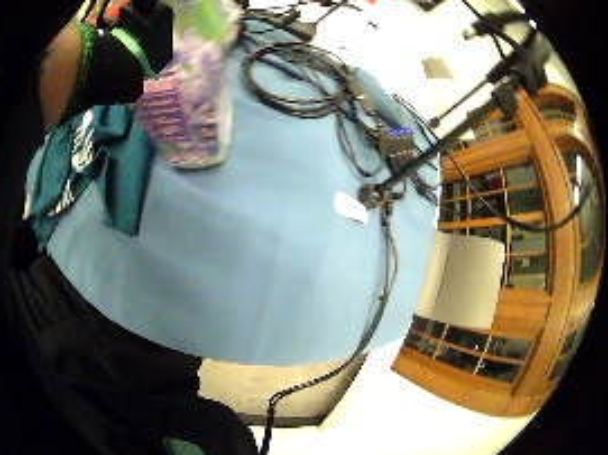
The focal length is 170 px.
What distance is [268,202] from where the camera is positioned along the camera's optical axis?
169 millimetres

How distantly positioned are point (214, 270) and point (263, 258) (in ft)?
0.162

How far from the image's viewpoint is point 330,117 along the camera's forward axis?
0.660ft

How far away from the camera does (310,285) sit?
18.0 centimetres

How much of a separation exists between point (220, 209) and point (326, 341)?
7.62 inches

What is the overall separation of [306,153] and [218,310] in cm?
19.3

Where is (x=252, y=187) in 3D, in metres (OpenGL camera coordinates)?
(-0.052, 0.041, -0.164)

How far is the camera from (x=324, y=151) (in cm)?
19.3

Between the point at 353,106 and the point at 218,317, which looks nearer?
the point at 218,317

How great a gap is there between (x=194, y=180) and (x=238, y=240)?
7.6cm

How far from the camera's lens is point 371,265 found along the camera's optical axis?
8.21 inches

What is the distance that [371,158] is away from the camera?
0.219m

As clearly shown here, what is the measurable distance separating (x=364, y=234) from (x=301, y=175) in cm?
10.6

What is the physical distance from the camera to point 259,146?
167 millimetres

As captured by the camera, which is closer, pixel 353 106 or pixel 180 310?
pixel 180 310

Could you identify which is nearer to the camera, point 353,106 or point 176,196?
point 176,196

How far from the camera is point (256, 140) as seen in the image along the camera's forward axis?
6.54 inches

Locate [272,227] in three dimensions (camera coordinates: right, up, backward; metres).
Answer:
(-0.032, 0.000, -0.169)

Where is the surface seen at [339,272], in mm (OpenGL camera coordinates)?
(42, -52, -193)

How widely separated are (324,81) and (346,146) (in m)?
0.115

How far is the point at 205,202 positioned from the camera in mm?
147
